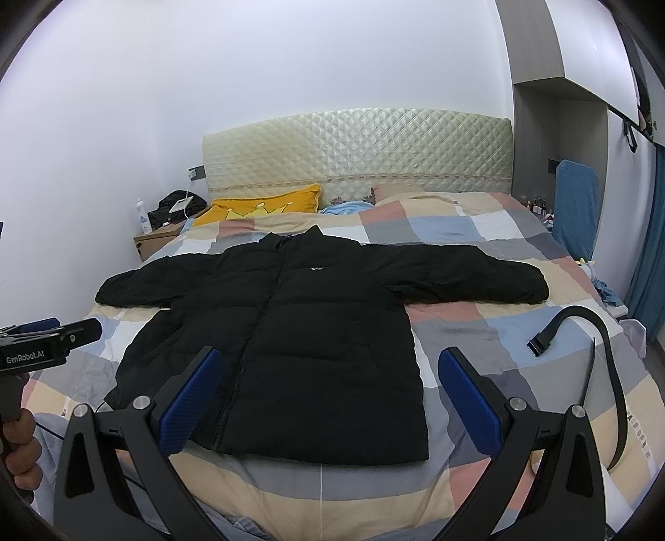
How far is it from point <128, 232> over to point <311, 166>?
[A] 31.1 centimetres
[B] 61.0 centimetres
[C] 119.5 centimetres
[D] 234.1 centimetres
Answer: [C]
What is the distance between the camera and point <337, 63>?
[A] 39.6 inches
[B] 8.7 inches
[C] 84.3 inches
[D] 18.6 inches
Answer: [A]
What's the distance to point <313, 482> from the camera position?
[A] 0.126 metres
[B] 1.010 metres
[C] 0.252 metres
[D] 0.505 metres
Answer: [C]
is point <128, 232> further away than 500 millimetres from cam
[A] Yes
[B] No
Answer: [A]
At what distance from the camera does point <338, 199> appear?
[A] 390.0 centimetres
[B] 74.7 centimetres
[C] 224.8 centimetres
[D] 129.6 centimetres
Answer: [D]
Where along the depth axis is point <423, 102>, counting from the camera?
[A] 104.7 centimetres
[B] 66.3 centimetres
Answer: [A]
